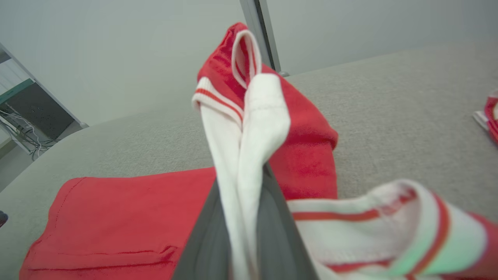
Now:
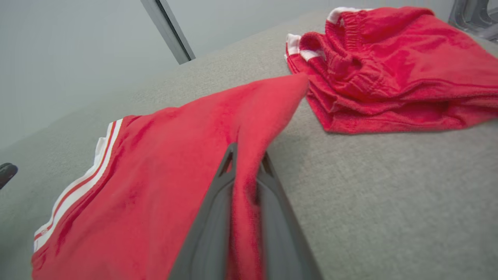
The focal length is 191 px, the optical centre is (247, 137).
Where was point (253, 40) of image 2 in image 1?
[392, 68]
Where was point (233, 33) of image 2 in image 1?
[330, 43]
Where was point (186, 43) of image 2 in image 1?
[273, 49]
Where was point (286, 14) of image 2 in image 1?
[402, 29]
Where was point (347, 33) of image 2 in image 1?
out of view
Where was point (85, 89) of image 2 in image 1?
[165, 80]
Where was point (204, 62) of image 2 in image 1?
[321, 86]
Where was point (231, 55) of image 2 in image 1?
[363, 85]
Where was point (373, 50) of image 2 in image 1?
out of view
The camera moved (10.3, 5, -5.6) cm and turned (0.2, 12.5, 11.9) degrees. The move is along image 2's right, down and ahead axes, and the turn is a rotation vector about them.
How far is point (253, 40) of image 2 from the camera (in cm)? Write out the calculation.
In image 1: (392, 68)
Lens distortion: small
Without the rotation = (392, 68) rotated by (-0.2, -12.5, -11.9) degrees = (321, 56)
Shift in x = 321 - 253 = 68 px
Pixels from centre = 321 - 247 = 74 px
Depth = (focal length * move right - pixels from centre * move ahead) / shift = (191 * 10.3 - 74 * (-5.6)) / 68 = (1967.3 - (-414.4)) / 68 = 2381.7 / 68 = 35.0 cm
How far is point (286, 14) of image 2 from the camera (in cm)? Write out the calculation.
In image 1: (402, 29)
Lens distortion: too large to triangulate
Estimated depth: about 61.5 cm
